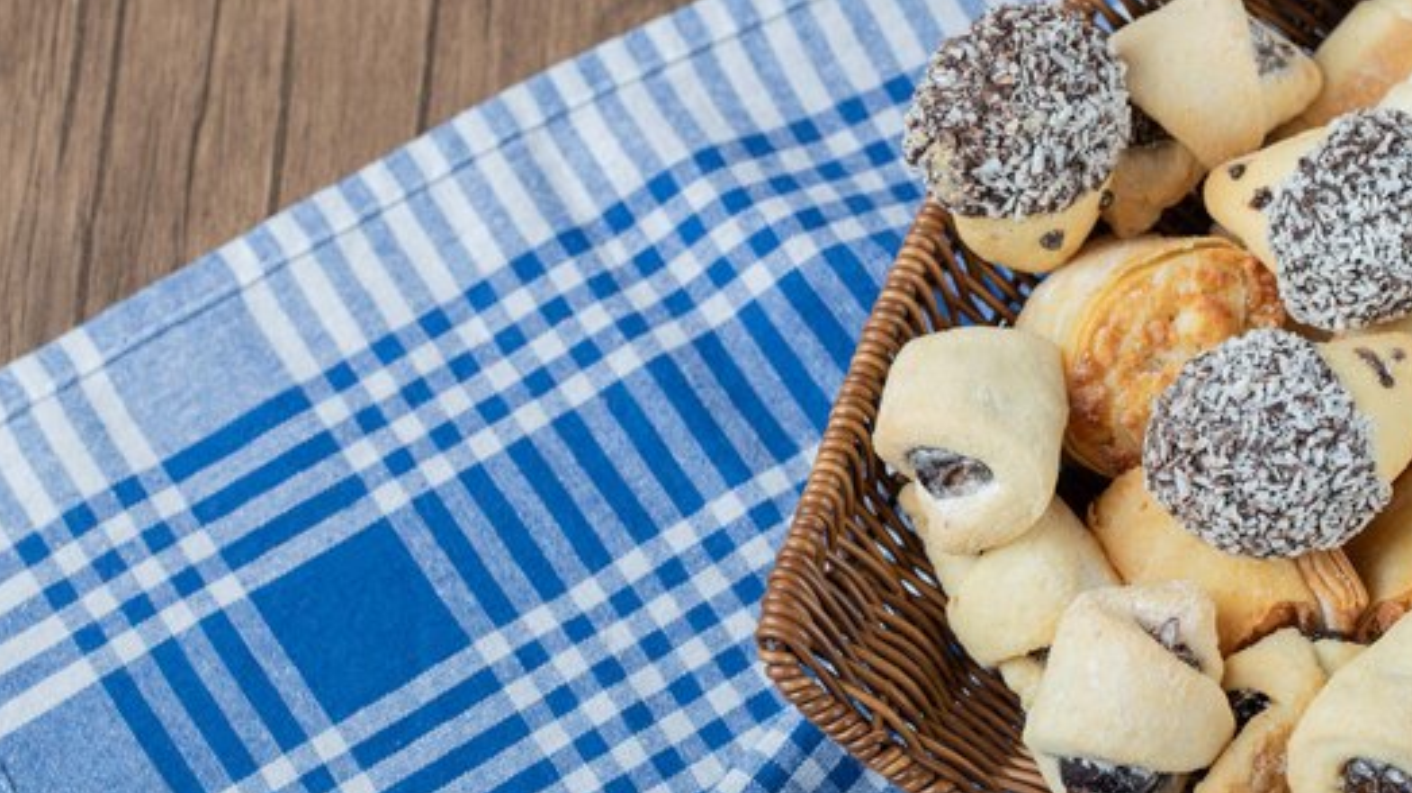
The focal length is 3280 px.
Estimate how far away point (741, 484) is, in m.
0.84
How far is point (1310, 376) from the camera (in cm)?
66.0
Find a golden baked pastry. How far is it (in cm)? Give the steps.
Position in the image: (1140, 330)
Opposite edges: (1067, 424), (1232, 244)
Apparent size = √((1232 − 1067)² + (424 − 244)²) = 244 px
Actual size ≈ 5.2 cm
Distance from the camera = focal length × actual size / apparent size = 3280 × 5.2 / 244 = 69.9 cm
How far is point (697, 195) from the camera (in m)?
0.87
